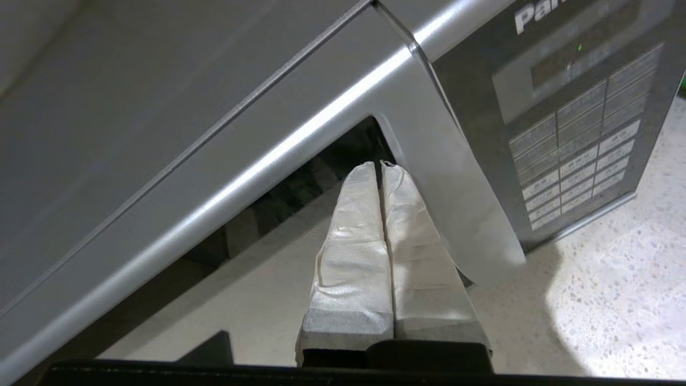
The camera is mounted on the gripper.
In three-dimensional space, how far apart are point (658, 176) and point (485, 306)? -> roughly 178 mm
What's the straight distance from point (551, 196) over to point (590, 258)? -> roughly 108 mm
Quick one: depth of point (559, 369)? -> roughly 273 mm
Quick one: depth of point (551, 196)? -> roughly 220 mm
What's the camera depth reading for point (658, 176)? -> roughly 280 mm
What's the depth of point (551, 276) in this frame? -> roughly 291 mm
